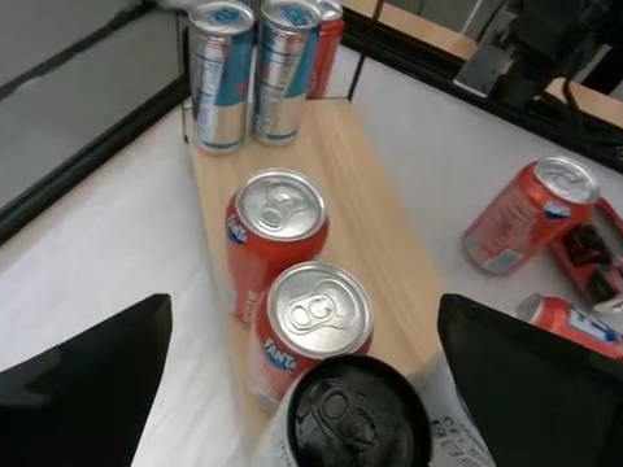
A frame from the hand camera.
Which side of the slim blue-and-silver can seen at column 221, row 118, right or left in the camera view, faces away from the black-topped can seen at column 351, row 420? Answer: Left.
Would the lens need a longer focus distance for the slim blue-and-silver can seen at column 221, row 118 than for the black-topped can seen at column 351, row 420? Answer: Yes.
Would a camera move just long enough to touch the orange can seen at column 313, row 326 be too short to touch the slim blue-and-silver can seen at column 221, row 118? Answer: Yes.
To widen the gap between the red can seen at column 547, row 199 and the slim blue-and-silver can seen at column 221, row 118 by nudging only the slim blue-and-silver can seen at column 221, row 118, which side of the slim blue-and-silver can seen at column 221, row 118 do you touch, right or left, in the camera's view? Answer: Right.
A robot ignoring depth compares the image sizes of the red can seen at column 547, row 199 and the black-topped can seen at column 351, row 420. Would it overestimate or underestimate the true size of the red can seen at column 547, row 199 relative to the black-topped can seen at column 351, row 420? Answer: Underestimate.
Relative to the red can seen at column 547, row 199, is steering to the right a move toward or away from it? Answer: Toward.
